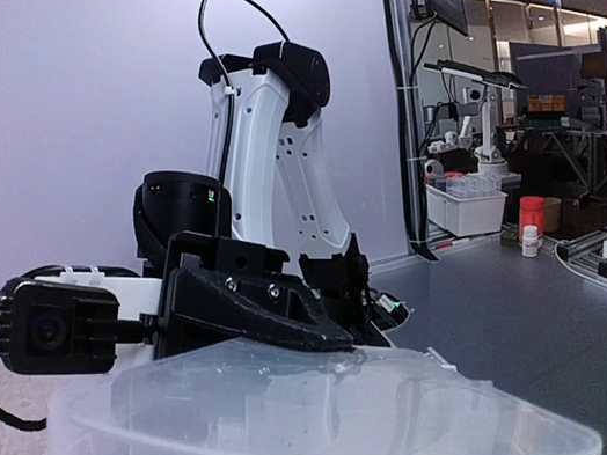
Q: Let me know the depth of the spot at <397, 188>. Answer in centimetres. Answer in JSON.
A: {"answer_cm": 83.2}
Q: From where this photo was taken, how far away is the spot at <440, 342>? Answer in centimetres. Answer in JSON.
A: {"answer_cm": 53.6}
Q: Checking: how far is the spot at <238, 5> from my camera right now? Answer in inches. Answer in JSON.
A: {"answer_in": 26.1}
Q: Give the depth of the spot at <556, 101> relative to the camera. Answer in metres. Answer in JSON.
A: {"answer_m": 3.243}
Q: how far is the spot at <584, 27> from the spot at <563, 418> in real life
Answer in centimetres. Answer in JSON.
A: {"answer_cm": 635.6}
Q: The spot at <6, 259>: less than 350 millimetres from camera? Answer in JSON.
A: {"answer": false}
